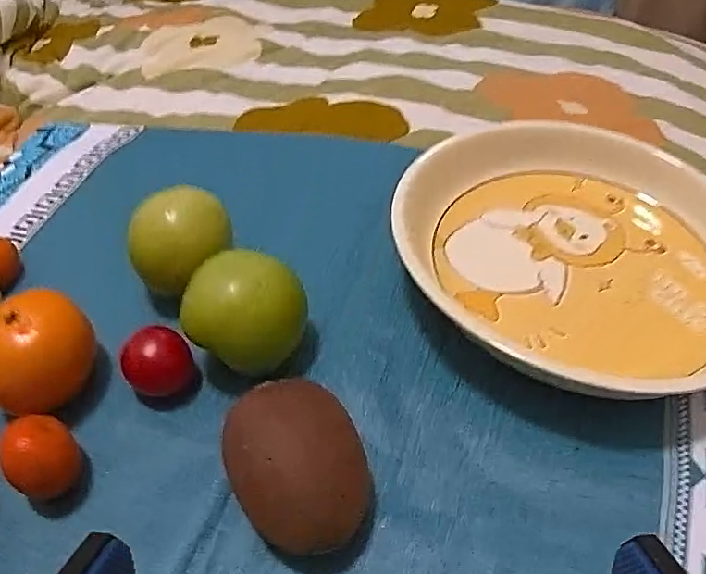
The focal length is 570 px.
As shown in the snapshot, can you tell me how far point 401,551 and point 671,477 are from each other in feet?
0.378

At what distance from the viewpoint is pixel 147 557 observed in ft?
0.623

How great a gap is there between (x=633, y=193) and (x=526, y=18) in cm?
87.8

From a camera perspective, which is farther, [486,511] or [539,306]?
[539,306]

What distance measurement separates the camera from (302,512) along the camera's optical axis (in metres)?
0.172

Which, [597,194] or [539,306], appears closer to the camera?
[539,306]

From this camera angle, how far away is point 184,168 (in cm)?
38.8

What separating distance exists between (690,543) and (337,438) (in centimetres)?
14.4

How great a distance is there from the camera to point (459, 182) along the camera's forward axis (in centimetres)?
31.8

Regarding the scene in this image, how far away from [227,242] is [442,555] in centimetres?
17.7

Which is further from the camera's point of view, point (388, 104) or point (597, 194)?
point (388, 104)

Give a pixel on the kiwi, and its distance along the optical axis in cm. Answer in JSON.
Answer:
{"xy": [297, 477], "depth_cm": 17.6}

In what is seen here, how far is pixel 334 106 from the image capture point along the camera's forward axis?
0.814 metres

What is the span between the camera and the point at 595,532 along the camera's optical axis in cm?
18.3

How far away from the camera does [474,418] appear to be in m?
0.224

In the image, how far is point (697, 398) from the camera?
221 mm

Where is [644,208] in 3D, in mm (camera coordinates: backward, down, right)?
(-310, -53, 174)

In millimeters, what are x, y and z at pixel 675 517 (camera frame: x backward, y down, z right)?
(-183, 86, 127)
